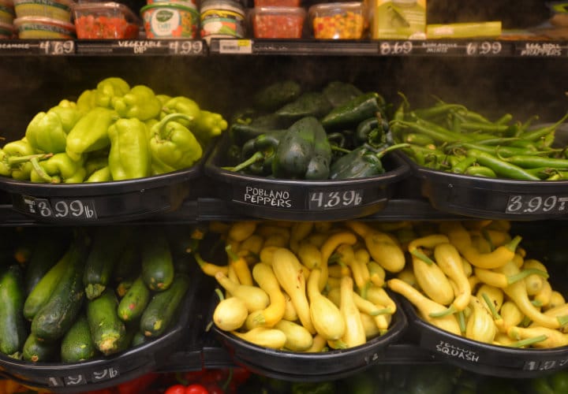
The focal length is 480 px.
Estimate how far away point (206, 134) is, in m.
1.070
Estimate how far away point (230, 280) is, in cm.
101.5
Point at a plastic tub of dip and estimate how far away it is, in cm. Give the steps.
Location: (43, 28)
Edges: (14, 24), (74, 31)
Apparent size = √((74 - 14)² + (31 - 24)²) = 60 px
True size ≈ 13.0 cm
Depth = focal length × true size / apparent size = 480 × 13.0 / 60 = 104.0 cm
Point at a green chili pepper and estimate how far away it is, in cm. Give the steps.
Location: (501, 166)
Edges: (467, 151), (539, 180)
Apparent size = √((539 - 467)² + (180 - 151)²) = 78 px
True size ≈ 15.1 cm
Depth = focal length × true size / apparent size = 480 × 15.1 / 78 = 92.9 cm
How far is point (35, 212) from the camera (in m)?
0.841
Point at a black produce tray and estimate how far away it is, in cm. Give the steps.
Location: (304, 191)
Edges: (217, 188), (390, 195)
Apparent size = √((390 - 217)² + (195 - 188)²) = 173 px
True size ≈ 30.7 cm
Depth = focal length × true size / apparent size = 480 × 30.7 / 173 = 85.2 cm
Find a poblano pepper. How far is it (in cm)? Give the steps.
Location: (361, 162)
Edges: (329, 175), (409, 145)
Apparent size = √((409 - 329)² + (175 - 145)²) = 85 px
True size ≈ 16.3 cm
Depth = focal length × true size / apparent size = 480 × 16.3 / 85 = 92.0 cm
